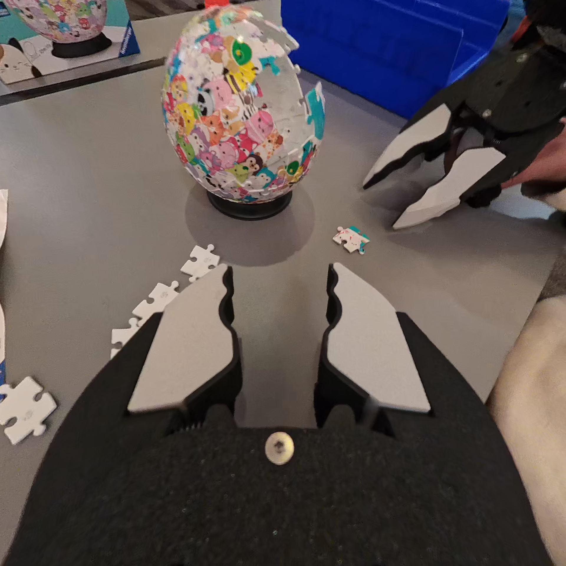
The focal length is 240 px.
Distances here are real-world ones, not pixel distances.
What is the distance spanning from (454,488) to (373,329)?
45 millimetres

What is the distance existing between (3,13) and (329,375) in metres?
0.52

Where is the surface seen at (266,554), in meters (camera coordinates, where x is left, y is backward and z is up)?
(0.002, -0.037, -0.042)

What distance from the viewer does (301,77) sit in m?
0.40

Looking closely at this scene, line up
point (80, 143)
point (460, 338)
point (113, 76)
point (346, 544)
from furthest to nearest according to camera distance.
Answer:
point (113, 76) → point (80, 143) → point (460, 338) → point (346, 544)

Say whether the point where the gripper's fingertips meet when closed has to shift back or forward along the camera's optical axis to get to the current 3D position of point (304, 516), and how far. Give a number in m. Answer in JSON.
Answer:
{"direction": "back", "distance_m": 0.103}

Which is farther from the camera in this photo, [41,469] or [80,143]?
[80,143]

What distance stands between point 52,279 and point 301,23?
0.48 m

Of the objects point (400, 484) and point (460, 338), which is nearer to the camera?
point (400, 484)

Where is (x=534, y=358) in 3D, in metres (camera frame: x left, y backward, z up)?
(-0.224, -0.212, -0.068)

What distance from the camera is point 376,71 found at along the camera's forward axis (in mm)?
345

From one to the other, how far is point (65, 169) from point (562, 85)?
1.428 ft

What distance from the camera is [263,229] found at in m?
0.24

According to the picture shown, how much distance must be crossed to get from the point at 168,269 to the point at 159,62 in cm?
39.0

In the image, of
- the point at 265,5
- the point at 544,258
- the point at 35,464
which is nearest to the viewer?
the point at 35,464

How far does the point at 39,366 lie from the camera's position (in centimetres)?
16.2

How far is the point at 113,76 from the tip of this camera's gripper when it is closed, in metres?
0.43

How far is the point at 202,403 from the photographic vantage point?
0.06 meters

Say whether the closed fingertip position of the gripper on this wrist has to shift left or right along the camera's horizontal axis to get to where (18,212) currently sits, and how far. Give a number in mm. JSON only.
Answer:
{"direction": "left", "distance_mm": 243}

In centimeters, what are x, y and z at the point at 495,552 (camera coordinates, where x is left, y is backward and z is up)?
(-3.3, -3.7, -4.2)

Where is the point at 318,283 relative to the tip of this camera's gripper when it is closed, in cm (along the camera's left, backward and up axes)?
(-3.3, -6.9, -1.0)

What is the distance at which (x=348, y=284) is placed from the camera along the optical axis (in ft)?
0.35

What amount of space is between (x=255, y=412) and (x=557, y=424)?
23.8 centimetres

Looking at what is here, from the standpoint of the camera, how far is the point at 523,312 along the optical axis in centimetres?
21.6

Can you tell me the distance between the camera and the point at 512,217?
0.904ft

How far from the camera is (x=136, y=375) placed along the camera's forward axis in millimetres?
68

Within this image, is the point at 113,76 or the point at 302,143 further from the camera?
the point at 113,76
